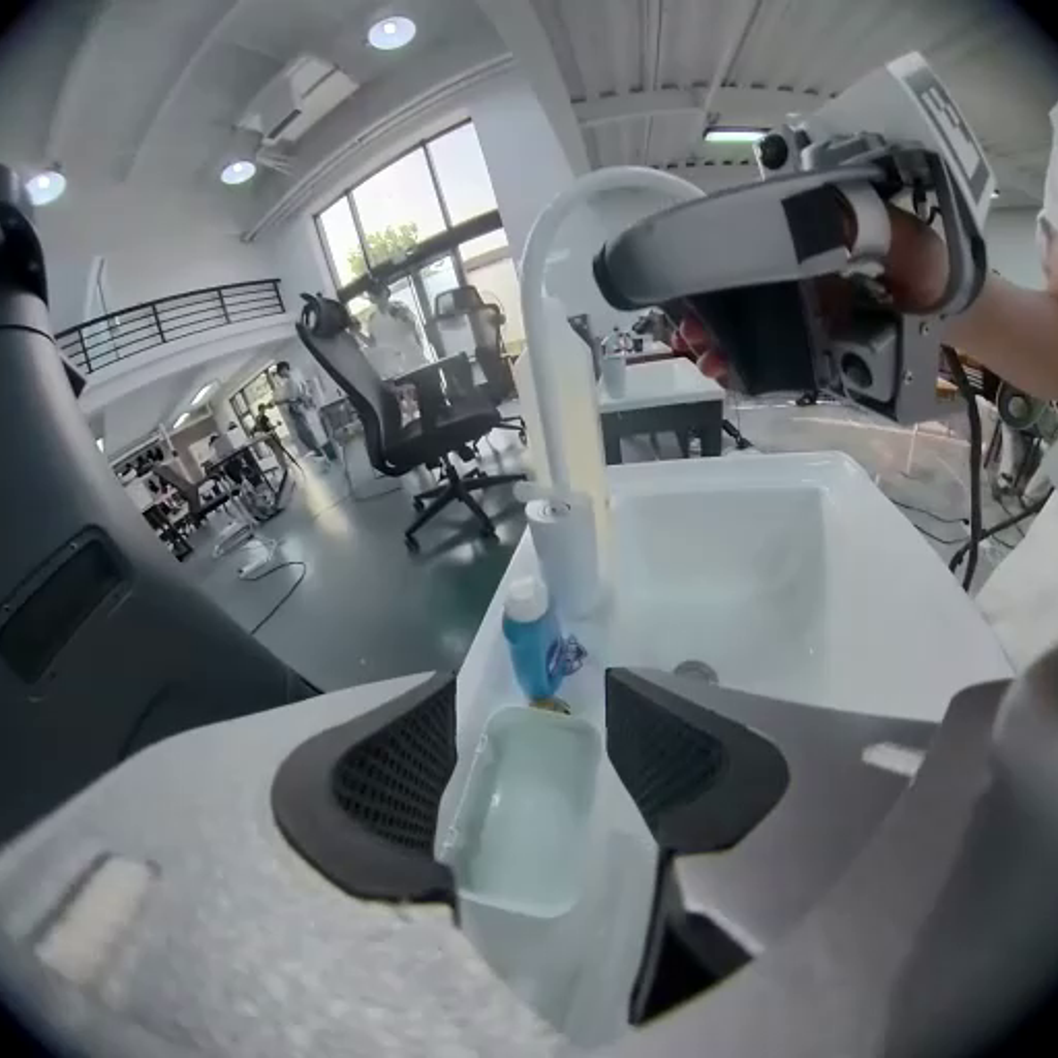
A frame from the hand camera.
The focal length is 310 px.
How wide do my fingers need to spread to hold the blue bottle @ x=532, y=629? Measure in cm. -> 3.4
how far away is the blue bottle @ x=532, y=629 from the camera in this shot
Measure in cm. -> 18.2
